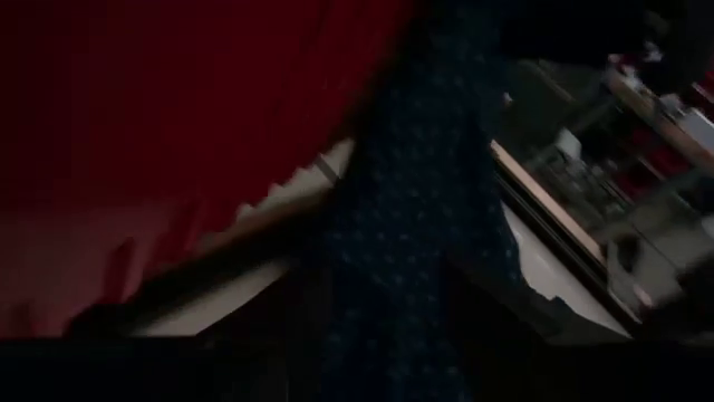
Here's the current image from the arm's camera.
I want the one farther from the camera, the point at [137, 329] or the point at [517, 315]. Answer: The point at [137, 329], by depth.
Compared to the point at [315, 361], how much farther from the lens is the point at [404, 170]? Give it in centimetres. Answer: Approximately 17.9 centimetres.
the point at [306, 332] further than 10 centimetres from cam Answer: no
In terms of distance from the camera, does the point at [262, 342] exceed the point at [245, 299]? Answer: no
